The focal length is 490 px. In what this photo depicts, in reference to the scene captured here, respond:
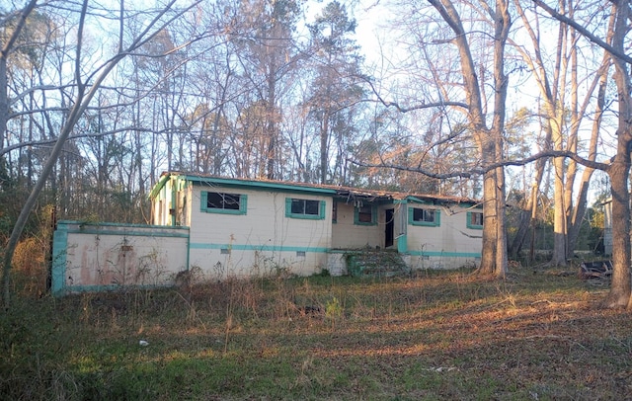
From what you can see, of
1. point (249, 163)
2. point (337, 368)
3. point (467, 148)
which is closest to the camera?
point (337, 368)

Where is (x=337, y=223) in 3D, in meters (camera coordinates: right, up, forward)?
(0.85, -0.93, 19.72)

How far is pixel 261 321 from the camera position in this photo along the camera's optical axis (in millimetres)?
9680

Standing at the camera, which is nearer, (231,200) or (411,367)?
(411,367)

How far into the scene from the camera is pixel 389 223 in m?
20.9

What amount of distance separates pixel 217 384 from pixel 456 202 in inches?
627

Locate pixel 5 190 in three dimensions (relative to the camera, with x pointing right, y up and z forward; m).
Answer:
(-10.36, 0.35, 16.34)

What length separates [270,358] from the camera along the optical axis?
7047mm

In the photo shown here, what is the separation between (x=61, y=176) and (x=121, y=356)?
15.3 metres

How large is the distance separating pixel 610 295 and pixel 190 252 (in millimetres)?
11140

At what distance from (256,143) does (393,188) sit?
6.62 metres

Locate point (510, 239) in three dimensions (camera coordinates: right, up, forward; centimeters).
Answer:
(1069, -215, 2700)

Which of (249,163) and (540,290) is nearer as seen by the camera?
(540,290)

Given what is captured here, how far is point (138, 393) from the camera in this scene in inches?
203

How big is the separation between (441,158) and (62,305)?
886cm

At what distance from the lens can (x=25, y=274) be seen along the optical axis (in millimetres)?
10289

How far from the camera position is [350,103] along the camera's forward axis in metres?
12.4

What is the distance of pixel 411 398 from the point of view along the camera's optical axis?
17.9 ft

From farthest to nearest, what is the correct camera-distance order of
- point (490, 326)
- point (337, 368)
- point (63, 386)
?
point (490, 326) → point (337, 368) → point (63, 386)

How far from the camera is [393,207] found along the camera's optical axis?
66.5ft

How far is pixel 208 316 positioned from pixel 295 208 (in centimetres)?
750

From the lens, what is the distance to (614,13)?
988 cm

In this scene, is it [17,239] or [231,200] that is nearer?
[17,239]
